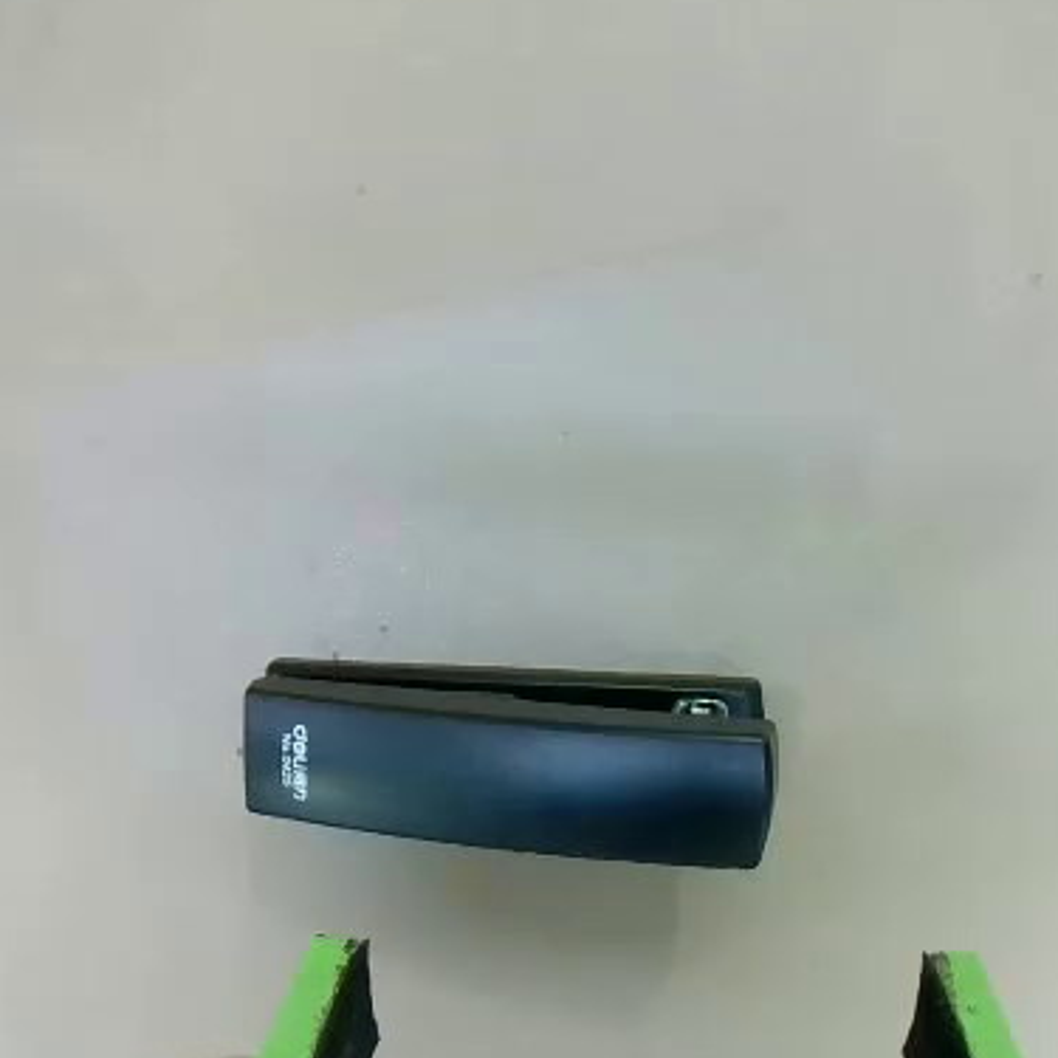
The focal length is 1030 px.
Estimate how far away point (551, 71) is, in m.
0.21
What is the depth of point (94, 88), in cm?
22.0
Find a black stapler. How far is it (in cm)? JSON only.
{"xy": [647, 768], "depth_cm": 18.2}
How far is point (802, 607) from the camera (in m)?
0.23
